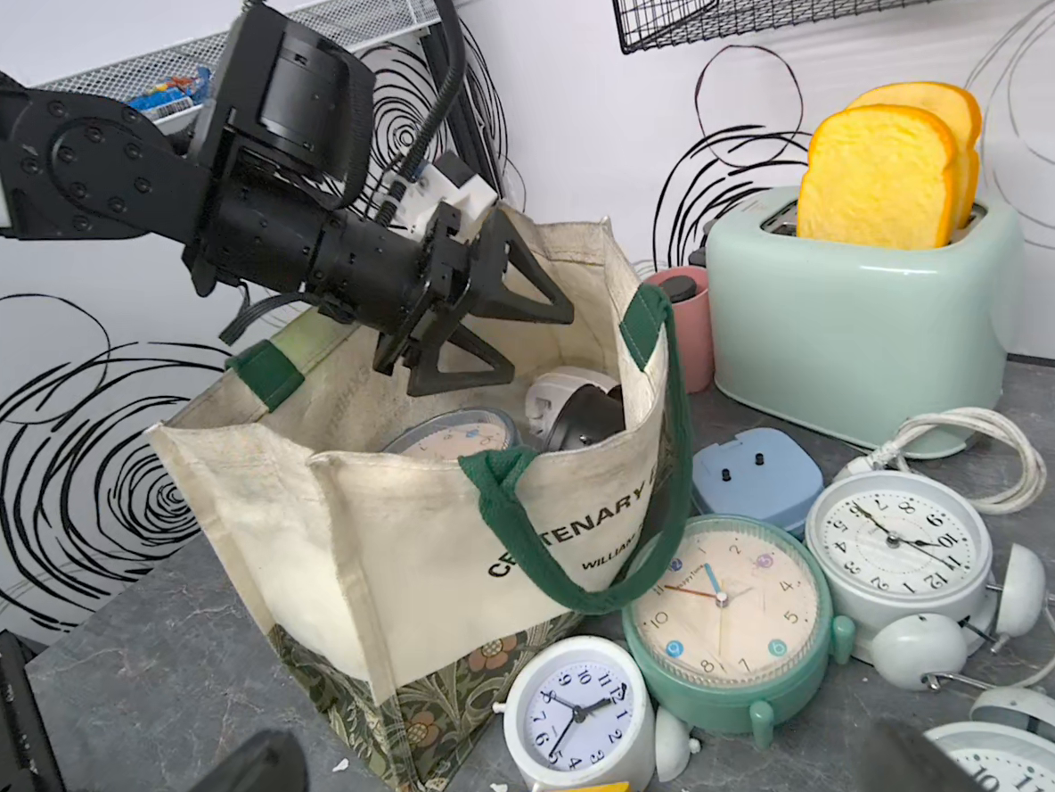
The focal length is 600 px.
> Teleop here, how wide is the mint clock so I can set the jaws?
126 millimeters
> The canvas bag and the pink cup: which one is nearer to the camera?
The canvas bag
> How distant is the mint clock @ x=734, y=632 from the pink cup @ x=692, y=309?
293 millimeters
